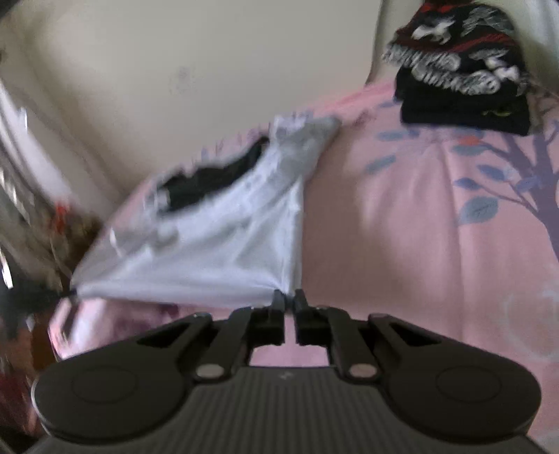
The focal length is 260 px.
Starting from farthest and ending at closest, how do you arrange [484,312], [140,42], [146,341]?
1. [140,42]
2. [484,312]
3. [146,341]

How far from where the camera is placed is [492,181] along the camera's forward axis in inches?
6.58

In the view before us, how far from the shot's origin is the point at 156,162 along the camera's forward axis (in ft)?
2.257

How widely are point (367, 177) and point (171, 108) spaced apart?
518mm

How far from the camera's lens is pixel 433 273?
0.153m

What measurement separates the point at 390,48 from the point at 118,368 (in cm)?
36.5

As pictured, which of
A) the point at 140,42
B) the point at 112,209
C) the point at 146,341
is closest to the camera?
the point at 146,341

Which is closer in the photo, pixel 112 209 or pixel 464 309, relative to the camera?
pixel 464 309

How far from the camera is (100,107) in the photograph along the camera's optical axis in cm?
55.3

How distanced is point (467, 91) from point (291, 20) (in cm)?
31.5

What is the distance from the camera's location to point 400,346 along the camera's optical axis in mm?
64

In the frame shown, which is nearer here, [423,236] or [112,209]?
[423,236]

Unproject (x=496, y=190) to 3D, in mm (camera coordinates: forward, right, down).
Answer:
(159, 171, -36)

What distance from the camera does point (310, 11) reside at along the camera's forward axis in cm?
31.3

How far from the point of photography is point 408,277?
161mm

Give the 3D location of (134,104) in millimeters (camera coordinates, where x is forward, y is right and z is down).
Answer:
(536, -398, -342)

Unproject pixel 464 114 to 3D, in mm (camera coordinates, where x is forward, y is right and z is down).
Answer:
(214, 193, -132)

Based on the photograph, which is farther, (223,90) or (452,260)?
(223,90)

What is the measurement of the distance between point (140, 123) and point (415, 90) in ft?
2.163

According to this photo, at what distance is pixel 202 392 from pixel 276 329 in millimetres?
45

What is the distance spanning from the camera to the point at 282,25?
343 mm

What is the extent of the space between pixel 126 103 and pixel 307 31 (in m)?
0.499

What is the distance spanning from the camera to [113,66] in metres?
0.445
